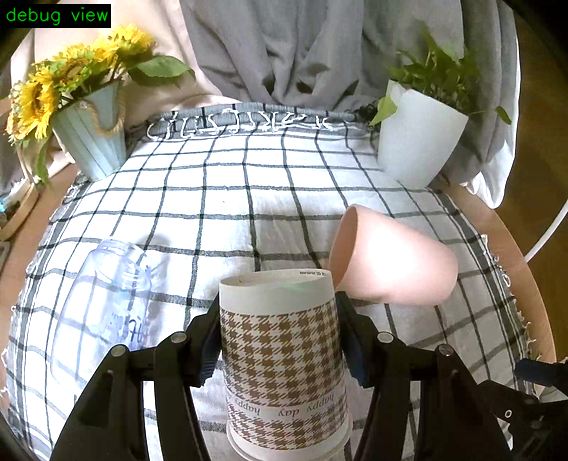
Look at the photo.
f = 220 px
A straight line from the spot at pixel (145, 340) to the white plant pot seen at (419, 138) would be 15.5 inches long.
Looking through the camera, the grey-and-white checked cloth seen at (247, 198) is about 10.1 inches away.
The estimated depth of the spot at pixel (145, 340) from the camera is 5.6 inches.
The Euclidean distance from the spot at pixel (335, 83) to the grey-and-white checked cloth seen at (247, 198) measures 10.8 inches.
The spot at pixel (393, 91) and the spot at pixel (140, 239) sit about 14.8 inches from each other.
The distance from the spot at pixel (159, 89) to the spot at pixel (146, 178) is 8.0 inches.
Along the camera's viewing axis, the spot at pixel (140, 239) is 8.1 inches out.
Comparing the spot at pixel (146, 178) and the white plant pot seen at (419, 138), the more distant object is the spot at pixel (146, 178).
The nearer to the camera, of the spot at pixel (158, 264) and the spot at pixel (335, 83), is the spot at pixel (158, 264).
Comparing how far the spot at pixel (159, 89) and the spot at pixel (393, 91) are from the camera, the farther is the spot at pixel (159, 89).
